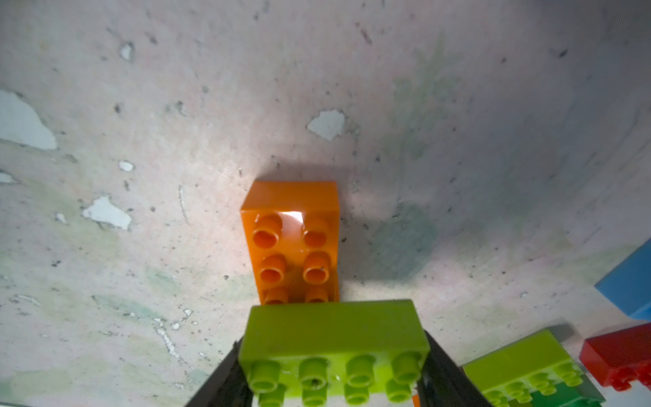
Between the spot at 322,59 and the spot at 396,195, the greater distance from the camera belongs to the spot at 396,195.
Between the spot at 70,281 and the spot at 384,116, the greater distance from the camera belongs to the spot at 70,281.
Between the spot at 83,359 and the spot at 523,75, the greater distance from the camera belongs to the spot at 83,359.
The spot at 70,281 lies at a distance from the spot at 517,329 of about 260 millimetres.
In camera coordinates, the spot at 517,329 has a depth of 153 millimetres.
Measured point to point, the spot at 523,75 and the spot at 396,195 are 54 millimetres apart.
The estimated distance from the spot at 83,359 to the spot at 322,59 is 221 millimetres.
